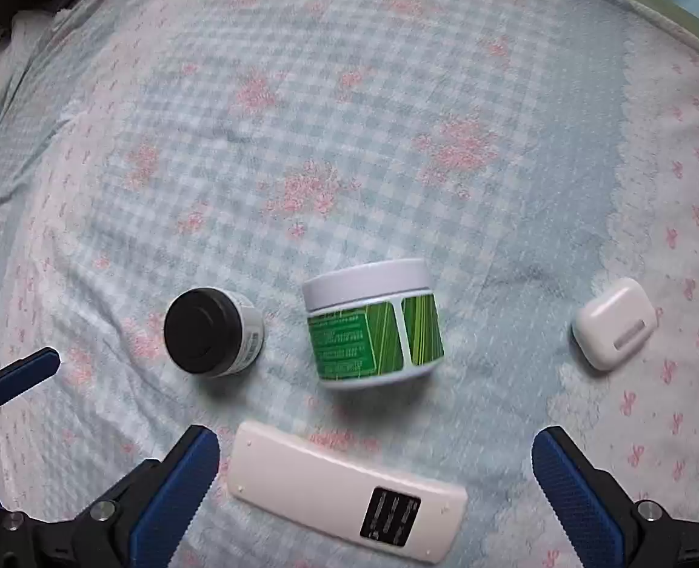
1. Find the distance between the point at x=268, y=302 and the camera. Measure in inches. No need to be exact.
10 in
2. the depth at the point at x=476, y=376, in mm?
212 mm
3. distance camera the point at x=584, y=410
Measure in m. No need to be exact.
0.19 m
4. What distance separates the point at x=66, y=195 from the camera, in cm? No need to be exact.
31 cm
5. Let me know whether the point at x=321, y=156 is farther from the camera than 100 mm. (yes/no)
yes
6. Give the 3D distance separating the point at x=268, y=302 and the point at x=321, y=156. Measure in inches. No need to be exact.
4 in
